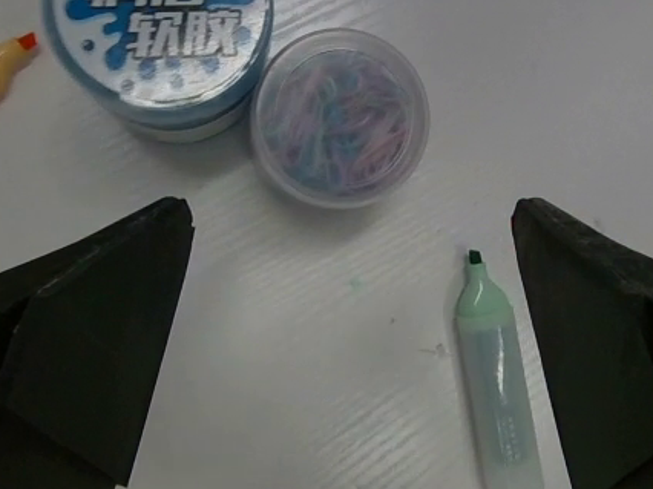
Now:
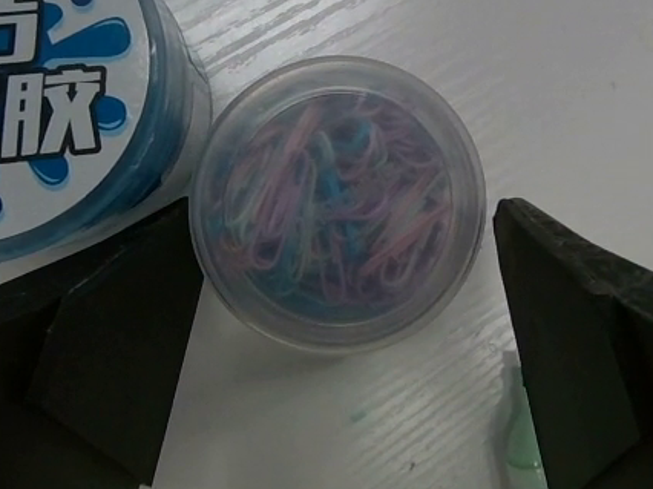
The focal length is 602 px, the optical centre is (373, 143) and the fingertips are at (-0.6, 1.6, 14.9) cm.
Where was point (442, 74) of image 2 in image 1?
[408, 49]
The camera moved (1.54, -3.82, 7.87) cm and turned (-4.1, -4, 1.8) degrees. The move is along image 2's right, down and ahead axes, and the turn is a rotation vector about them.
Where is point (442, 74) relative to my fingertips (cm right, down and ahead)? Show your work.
Same point in image 1: (408, 49)
Lens distortion: small
Corrected for the turn = (408, 49) rotated by (4.1, 4, -1.8) degrees = (447, 2)
Parallax in y = 2 − 74 = -72 px
Pixels from centre = 2 − 143 = -141 px
Depth = (focal length × move down − pixels from centre × move ahead) / parallax = (602 × (-3.82) − (-141) × 7.87) / (-72) = (-2299.64 − (-1109.67)) / (-72) = -1189.97 / (-72) = 16.5 cm
Right of the camera = (x − centre x) × depth / focal length = (442 − 373) × 16.5 / 602 = 1.9 cm
Down from the camera = (y − centre y) × depth / focal length = (74 − 143) × 16.5 / 602 = -1.9 cm
Offset = (right, down, depth) − fingertips = (1.9, -1.9, 16.5) − (-0.6, 1.6, 14.9) = (2.5, -3.5, 1.6) cm
Between the fingers? no
